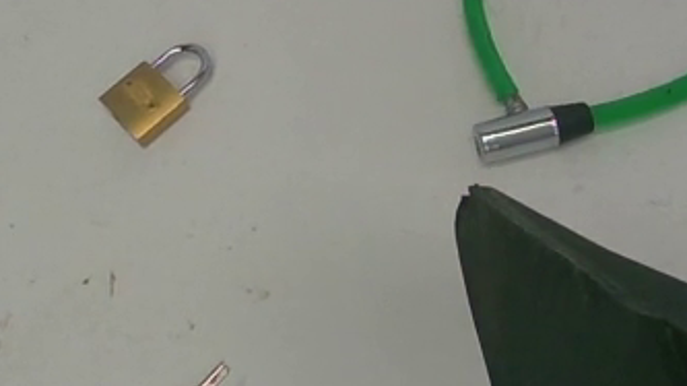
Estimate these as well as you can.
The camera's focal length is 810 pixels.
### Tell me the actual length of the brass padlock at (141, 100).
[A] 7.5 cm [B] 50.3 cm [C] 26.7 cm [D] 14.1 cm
A

